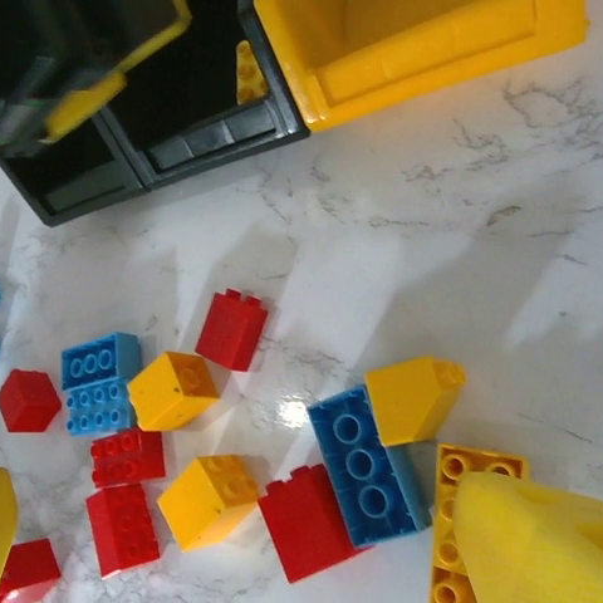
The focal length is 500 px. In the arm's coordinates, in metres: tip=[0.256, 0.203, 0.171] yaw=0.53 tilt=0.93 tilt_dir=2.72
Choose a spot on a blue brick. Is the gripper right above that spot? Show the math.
Blue brick: at (358, 469)
Going straight down, the gripper lands at: (446, 470)
Error right in the image: about -0.038 m
Error up in the image: about -0.001 m
Image right, in the arm's axes = (cos(yaw), sin(yaw)) = (cos(0.53), sin(0.53)) = (0.863, 0.506)
Image up, in the arm's axes = (-sin(yaw), cos(yaw)) = (-0.506, 0.863)
Move = error right * image right + error up * image up = -0.038 * (0.863, 0.506) + (-0.001) * (-0.506, 0.863) = (-0.032, -0.020) m
New position = tip + move = (0.256, 0.203) + (-0.032, -0.020) = (0.224, 0.183) m
Distance to move = sqrt((-0.032)^2 + (-0.020)^2) = 0.038 m
Lined up (within 0.02 m)? 0.038 >= 0.02, so no
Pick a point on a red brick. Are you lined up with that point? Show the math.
Red brick: at (307, 525)
Going straight down, the gripper lands at: (446, 470)
Error right in the image: about -0.058 m
Error up in the image: about -0.025 m
Image right, in the arm's axes = (cos(yaw), sin(yaw)) = (cos(0.53), sin(0.53)) = (0.863, 0.506)
Image up, in the arm's axes = (-sin(yaw), cos(yaw)) = (-0.506, 0.863)
Move = error right * image right + error up * image up = -0.058 * (0.863, 0.506) + (-0.025) * (-0.506, 0.863) = (-0.037, -0.051) m
New position = tip + move = (0.256, 0.203) + (-0.037, -0.051) = (0.219, 0.152) m
Distance to move = sqrt((-0.037)^2 + (-0.051)^2) = 0.063 m
Lined up (within 0.02 m)? 0.063 >= 0.02, so no
